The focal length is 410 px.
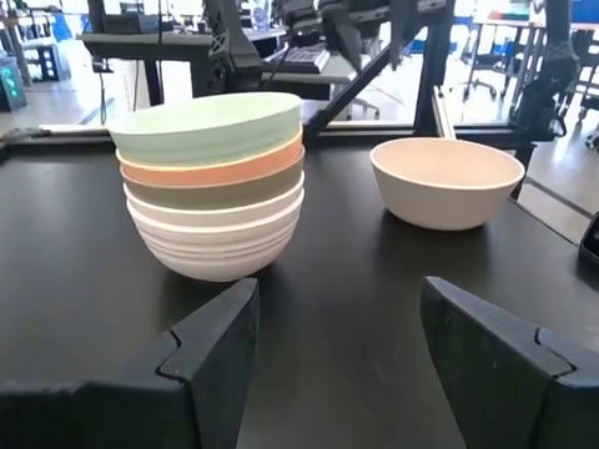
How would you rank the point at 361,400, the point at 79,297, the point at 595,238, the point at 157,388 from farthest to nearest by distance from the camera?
the point at 595,238 > the point at 79,297 > the point at 361,400 > the point at 157,388

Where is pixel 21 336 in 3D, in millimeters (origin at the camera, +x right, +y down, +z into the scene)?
(-214, 86, 310)

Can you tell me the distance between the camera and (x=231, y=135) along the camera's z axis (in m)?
0.277

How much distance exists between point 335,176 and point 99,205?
32.4 cm

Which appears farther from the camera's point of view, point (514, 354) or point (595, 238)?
point (595, 238)

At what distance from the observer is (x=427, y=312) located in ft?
0.333

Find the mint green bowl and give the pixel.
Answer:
[209, 125]

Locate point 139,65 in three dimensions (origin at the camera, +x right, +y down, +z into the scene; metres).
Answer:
(-0.547, -0.543, 1.381)

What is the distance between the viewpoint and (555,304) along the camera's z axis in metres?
0.352

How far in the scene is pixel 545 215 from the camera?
248.7cm

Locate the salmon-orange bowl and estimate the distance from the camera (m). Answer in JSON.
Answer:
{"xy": [220, 168], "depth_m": 0.286}

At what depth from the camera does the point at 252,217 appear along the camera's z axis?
0.315 metres

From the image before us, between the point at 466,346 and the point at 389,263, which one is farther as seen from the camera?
the point at 389,263

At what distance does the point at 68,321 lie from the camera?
32.6cm

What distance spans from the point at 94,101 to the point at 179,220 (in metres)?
5.344

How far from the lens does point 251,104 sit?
395mm

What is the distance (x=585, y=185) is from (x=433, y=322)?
3.520m

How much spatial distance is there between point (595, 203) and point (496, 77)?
10.004 feet

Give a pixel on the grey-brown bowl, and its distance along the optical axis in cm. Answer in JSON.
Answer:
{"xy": [220, 197], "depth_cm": 29.8}

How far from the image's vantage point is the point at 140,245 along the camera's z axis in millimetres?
429
